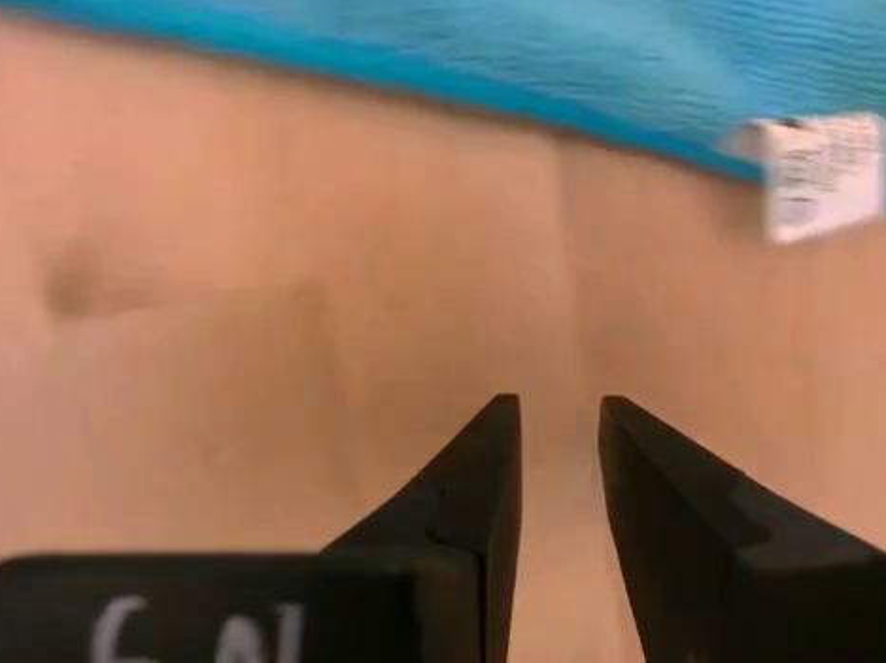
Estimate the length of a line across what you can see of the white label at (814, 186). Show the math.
Actual span ≈ 2.1 cm
Endpoints: (809, 115), (818, 234)
Span in the image = √((818 − 809)² + (234 − 115)²) = 119 px
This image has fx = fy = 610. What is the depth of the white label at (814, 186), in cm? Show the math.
Depth = focal length × actual span / span in the image = 610 × 2.1 / 119 = 10.8 cm
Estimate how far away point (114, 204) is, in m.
0.108
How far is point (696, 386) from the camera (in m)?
0.120
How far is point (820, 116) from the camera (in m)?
0.110
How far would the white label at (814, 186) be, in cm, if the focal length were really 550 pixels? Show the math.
Depth = focal length × actual span / span in the image = 550 × 2.1 / 119 = 9.7 cm
